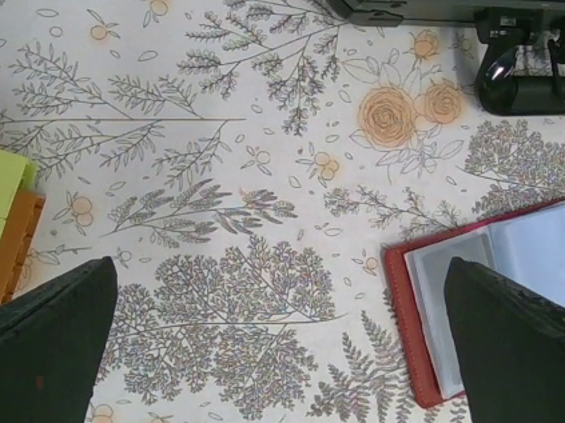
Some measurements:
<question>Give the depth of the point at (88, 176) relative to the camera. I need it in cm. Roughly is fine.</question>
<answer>32 cm</answer>
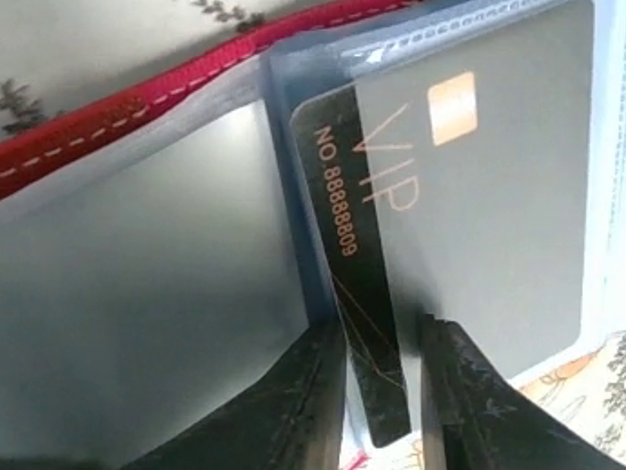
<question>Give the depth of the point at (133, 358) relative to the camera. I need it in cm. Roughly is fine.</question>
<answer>12 cm</answer>
